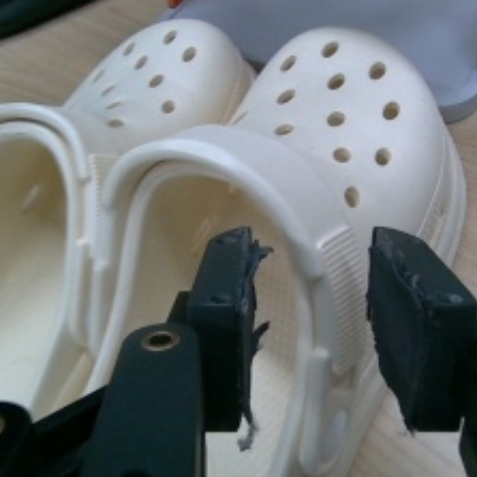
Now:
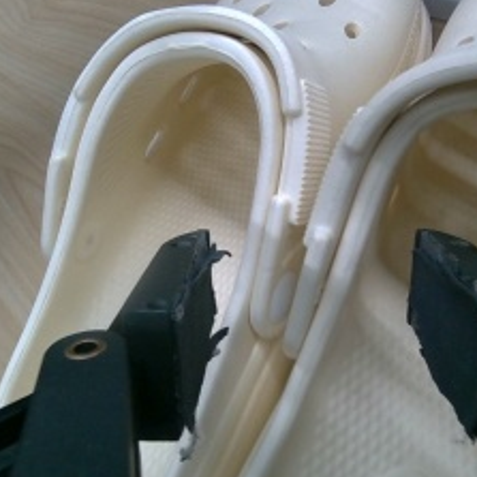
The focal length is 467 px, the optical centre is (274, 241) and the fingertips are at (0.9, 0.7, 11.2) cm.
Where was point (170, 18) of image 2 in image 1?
[0, 112]
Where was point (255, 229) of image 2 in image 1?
[68, 266]
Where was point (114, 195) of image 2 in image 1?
out of view
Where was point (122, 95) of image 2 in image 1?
out of view
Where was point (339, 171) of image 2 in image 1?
[104, 220]
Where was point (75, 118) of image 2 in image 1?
out of view
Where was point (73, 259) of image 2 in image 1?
out of view
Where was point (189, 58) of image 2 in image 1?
[19, 139]
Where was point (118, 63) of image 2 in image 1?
out of view
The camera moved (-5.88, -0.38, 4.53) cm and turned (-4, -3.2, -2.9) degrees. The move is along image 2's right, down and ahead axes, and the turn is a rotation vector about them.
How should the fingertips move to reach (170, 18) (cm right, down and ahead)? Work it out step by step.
Same point in image 1: (0, 112)
Lens distortion: small
Without the rotation = (0, 112) rotated by (4, 3.2, 2.9) degrees = (36, 68)
Parallax in x = 36 − 170 = -134 px
Pixels from centre = 36 − 274 = -238 px
Depth = (focal length × move right − pixels from centre × move ahead) ÷ parallax = (467 × (-5.88) − (-238) × 4.53) ÷ (-134) = (-2745.96 − (-1078.14)) ÷ (-134) = -1667.82 ÷ (-134) = 12.4 cm
Right of the camera = (x − centre x) × depth ÷ focal length = (170 − 274) × 12.4 ÷ 467 = -2.8 cm
Down from the camera = (y − centre y) × depth ÷ focal length = (18 − 241) × 12.4 ÷ 467 = -5.9 cm
From the fingertips = (right, down, depth) − fingertips = (-2.8, -5.9, 12.4) − (0.9, 0.7, 11.2) = (-3.7, -6.6, 1.2) cm
Between the fingers? no
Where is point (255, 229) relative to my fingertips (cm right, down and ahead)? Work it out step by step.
Same point in image 1: (68, 266)
Lens distortion: small
Without the rotation = (68, 266) rotated by (4, 3.2, 2.9) degrees = (98, 224)
Parallax in x = 98 − 255 = -157 px
Pixels from centre = 98 − 274 = -176 px
Depth = (focal length × move right − pixels from centre × move ahead) ÷ parallax = (467 × (-5.88) − (-176) × 4.53) ÷ (-157) = (-2745.96 − (-797.28)) ÷ (-157) = -1948.68 ÷ (-157) = 12.4 cm
Right of the camera = (x − centre x) × depth ÷ focal length = (255 − 274) × 12.4 ÷ 467 = -0.5 cm
Down from the camera = (y − centre y) × depth ÷ focal length = (229 − 241) × 12.4 ÷ 467 = -0.3 cm
From the fingertips = (right, down, depth) − fingertips = (-0.5, -0.3, 12.4) − (0.9, 0.7, 11.2) = (-1.4, -1.0, 1.2) cm
Between the fingers? maybe
